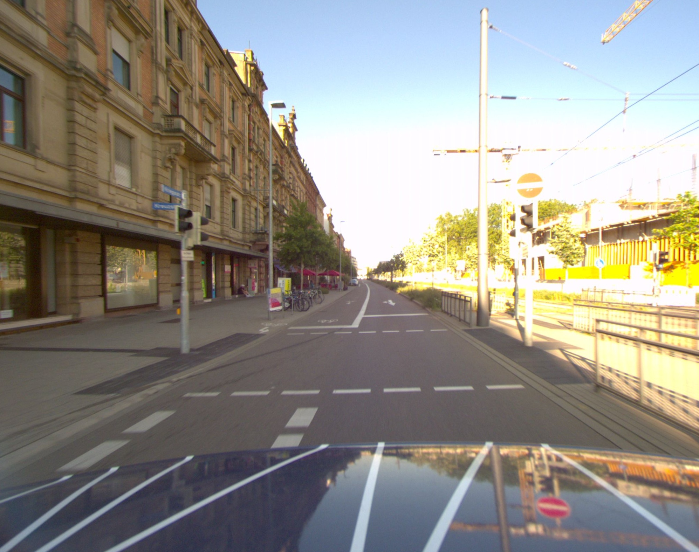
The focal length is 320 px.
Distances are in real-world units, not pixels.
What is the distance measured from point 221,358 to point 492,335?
644 centimetres

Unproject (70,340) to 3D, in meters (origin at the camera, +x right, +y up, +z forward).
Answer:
(-7.29, -1.74, 9.24)

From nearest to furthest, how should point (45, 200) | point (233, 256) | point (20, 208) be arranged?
point (20, 208)
point (45, 200)
point (233, 256)

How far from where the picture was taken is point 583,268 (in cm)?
3046

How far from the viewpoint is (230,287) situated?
77.8ft

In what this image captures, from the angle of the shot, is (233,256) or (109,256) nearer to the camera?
(109,256)

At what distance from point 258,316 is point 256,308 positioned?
3.29m

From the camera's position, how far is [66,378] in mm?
6056

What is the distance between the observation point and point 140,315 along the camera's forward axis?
14.5 m

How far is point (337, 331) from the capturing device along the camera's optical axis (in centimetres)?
1055

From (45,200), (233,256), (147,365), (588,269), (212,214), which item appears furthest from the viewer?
(588,269)

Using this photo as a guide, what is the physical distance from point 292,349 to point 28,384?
4.50 meters

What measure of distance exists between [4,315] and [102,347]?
385 cm

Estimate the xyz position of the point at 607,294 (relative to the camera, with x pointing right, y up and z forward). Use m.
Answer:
(16.65, -1.17, 18.86)

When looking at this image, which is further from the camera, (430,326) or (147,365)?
(430,326)

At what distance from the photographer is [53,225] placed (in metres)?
9.65

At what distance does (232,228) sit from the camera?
24315 millimetres

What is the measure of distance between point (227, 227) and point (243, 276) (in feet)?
16.0

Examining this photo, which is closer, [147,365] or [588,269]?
[147,365]

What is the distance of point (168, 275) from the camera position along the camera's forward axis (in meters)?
16.4

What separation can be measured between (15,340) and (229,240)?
14.4m

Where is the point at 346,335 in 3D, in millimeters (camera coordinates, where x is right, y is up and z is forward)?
(-28, -1831, 9739)

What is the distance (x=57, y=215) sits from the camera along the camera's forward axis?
8.95 meters
